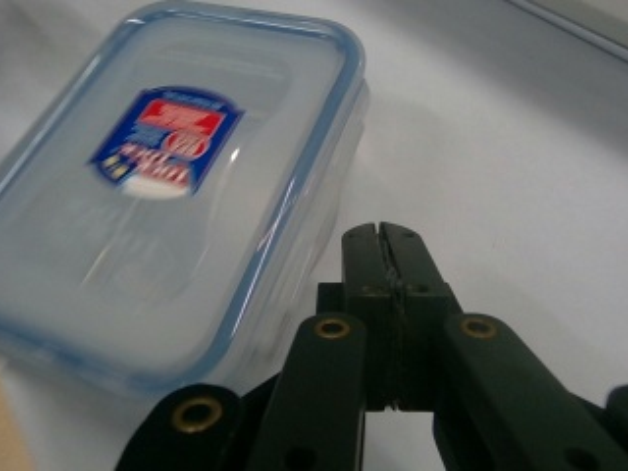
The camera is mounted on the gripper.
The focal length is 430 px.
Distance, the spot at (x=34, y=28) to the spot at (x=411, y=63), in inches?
8.3 in
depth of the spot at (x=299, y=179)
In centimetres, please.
11.4 cm
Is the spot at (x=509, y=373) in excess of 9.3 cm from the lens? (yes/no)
no
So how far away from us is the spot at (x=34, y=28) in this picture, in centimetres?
24.6 cm
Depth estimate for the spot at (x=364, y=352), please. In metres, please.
0.065 m
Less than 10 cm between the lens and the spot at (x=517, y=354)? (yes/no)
yes
